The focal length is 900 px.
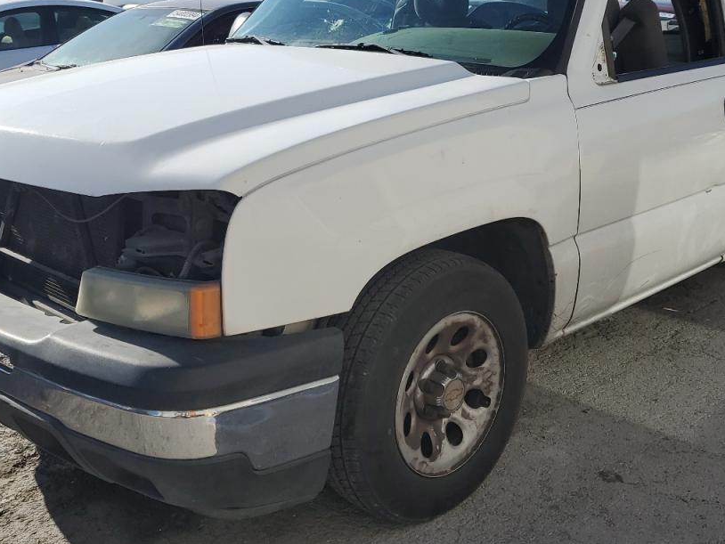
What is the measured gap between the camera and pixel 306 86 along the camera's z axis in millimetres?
2862

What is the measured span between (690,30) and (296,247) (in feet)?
8.62

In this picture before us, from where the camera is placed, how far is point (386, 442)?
268 centimetres

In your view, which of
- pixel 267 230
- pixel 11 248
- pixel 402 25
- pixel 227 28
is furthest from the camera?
pixel 227 28

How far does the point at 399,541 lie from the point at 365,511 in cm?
22

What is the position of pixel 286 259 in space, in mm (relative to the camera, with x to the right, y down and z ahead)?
(-197, -33, 2346)

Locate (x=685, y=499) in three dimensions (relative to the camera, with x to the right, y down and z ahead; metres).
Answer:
(1.12, 0.79, 3.15)

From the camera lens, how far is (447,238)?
2.96 m

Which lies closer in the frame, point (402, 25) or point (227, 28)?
point (402, 25)

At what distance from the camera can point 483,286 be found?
9.44 ft

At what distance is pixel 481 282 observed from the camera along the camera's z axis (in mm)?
2867

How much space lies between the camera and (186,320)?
2283mm

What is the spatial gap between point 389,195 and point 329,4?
5.49 ft

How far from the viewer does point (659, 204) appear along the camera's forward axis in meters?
3.63

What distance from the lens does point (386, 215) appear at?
2.55 m

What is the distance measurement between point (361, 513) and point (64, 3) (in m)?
7.89

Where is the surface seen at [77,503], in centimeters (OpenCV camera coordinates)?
(-98, 80, 318)

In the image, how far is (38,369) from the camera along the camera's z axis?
242 cm

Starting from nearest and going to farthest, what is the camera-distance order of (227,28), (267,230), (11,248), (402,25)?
(267,230) → (11,248) → (402,25) → (227,28)

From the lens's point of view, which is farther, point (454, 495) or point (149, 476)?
point (454, 495)

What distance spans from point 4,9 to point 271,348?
7.90 metres

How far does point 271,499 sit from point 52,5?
26.6ft
